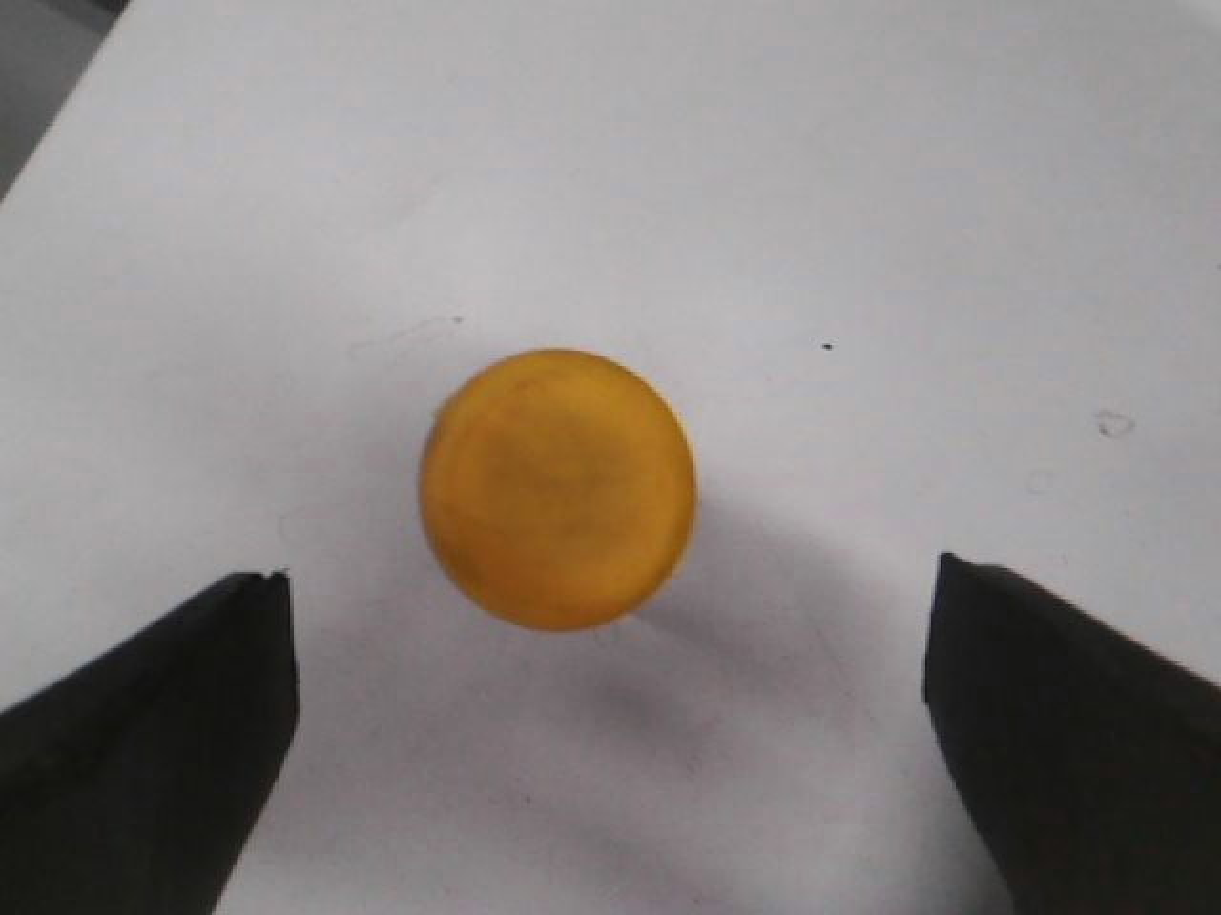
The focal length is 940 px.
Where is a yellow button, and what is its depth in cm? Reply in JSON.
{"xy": [558, 471], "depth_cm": 12.7}
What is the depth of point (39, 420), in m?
0.188
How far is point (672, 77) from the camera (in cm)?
21.2
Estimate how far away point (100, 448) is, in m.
0.189
